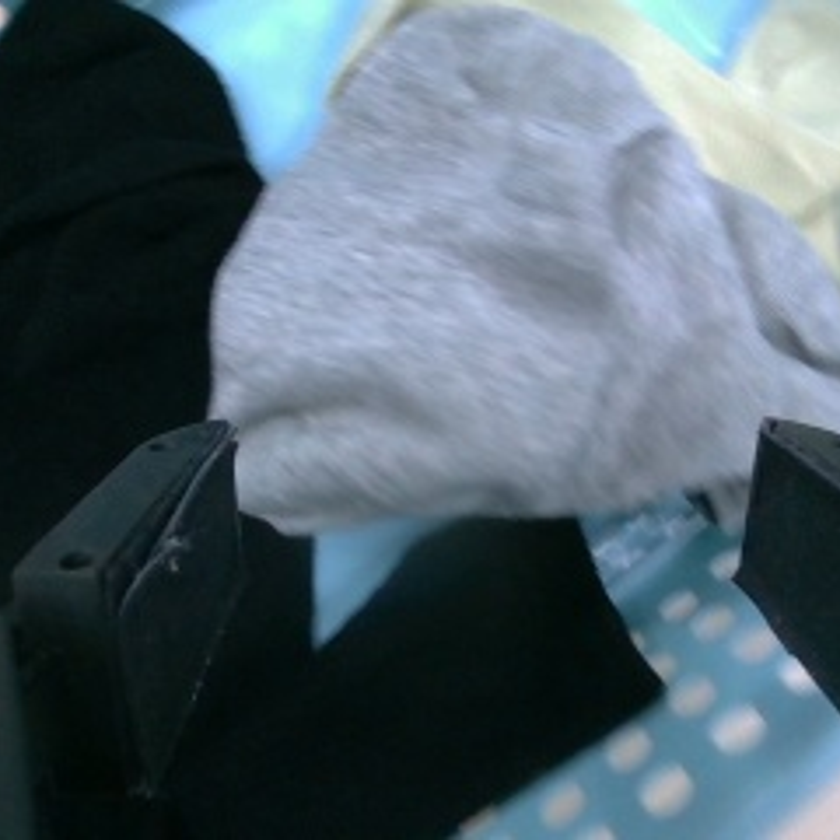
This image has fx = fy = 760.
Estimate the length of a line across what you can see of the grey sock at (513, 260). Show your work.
Physical size ≈ 12.7 cm
Opposite edges: (217, 280), (804, 242)
Size in pixels = √((804 − 217)² + (280 − 242)²) = 588 px
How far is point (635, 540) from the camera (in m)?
0.182
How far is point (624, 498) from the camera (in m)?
0.153
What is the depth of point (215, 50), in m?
0.185
